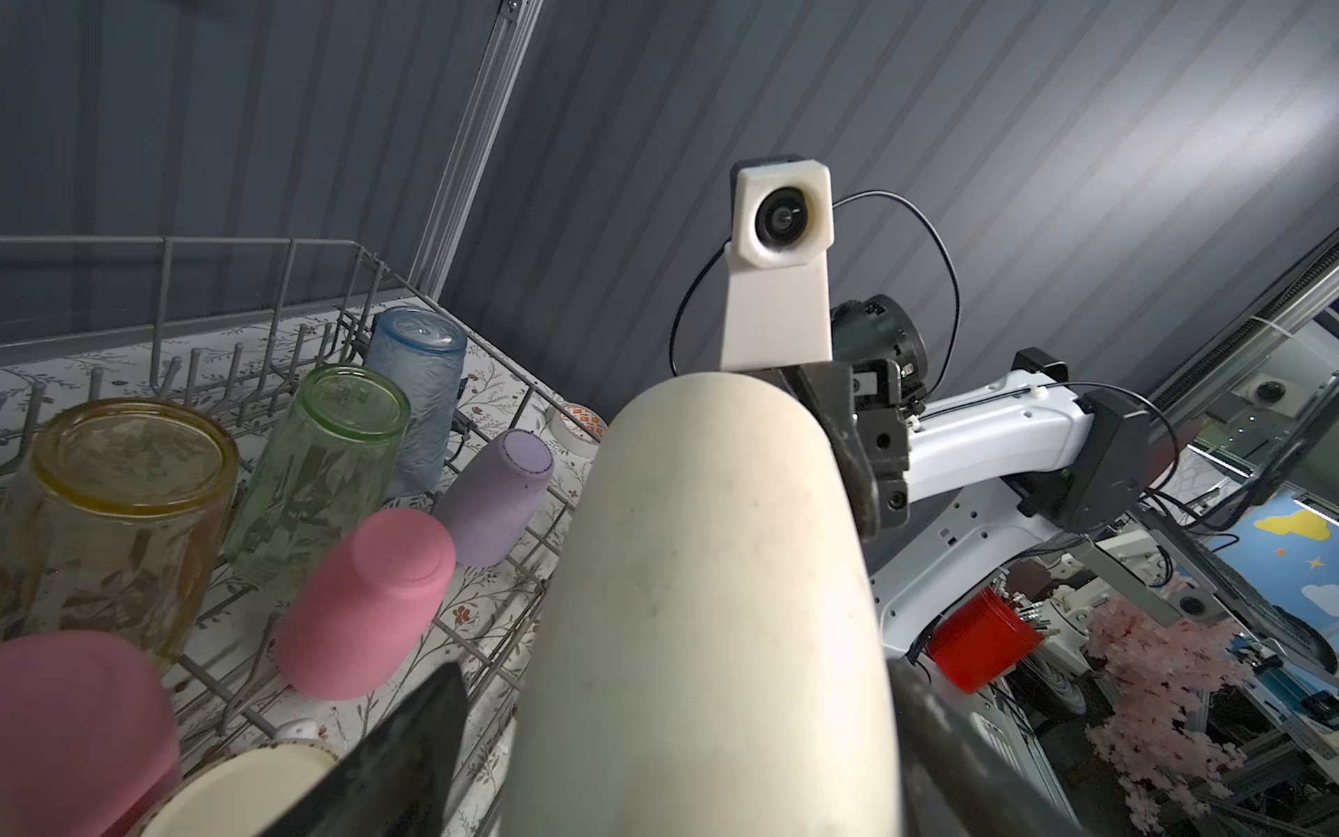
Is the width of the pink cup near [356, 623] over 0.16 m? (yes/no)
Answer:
No.
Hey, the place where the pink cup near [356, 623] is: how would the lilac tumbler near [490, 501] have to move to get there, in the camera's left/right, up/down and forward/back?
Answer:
Left 0.029 m; down 0.044 m; back 0.123 m.
